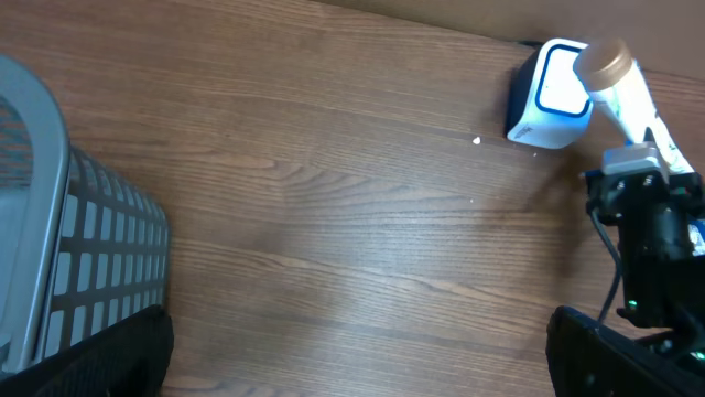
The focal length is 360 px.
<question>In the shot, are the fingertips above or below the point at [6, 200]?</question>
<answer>Below.</answer>
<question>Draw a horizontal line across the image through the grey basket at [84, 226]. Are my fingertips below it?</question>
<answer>Yes.</answer>
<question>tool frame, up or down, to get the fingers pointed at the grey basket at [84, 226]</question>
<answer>Down.</answer>
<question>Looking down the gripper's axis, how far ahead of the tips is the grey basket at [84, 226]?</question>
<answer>Around 13.8 cm.</answer>
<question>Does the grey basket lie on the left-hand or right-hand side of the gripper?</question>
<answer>Left.</answer>
